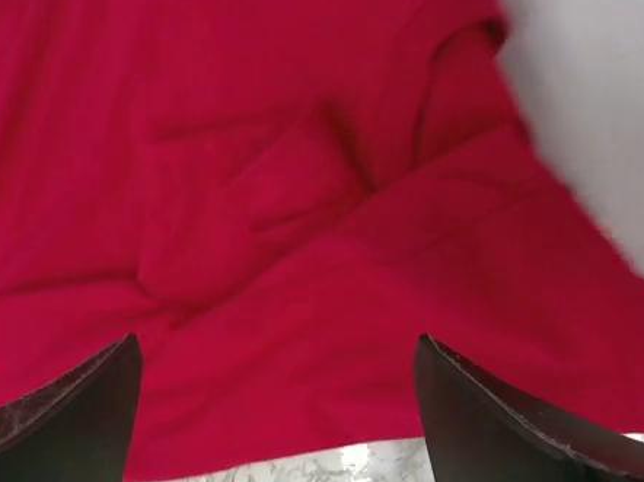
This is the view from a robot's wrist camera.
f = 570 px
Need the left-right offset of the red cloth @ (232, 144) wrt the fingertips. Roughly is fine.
Left by 2 cm
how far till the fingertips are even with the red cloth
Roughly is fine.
13 cm
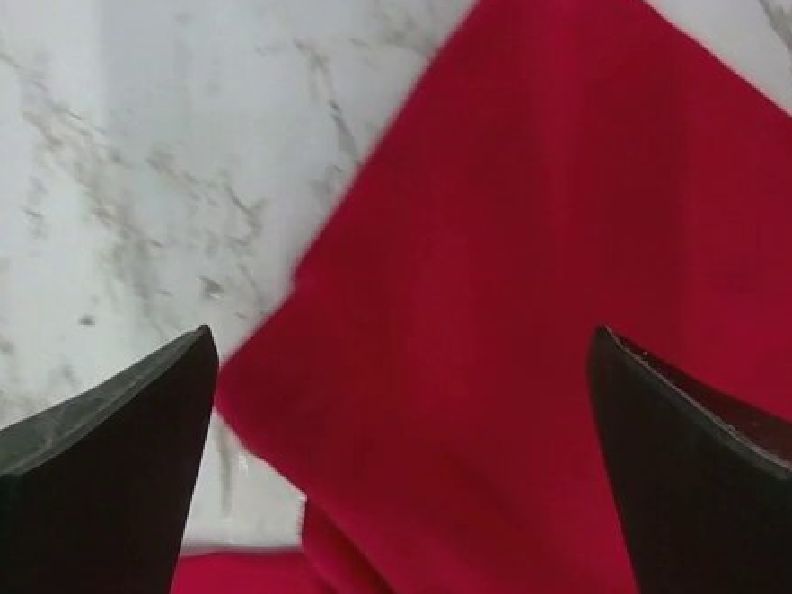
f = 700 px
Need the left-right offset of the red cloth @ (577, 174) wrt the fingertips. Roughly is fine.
Right by 4 cm
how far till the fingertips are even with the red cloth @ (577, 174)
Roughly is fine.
4 cm
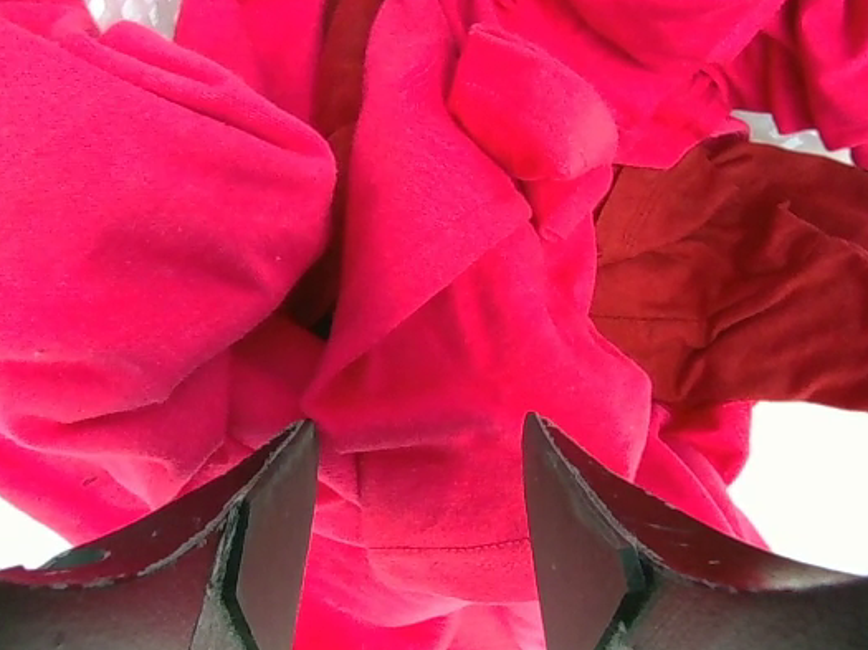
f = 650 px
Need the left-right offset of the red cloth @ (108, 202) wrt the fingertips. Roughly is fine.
Left by 6 cm
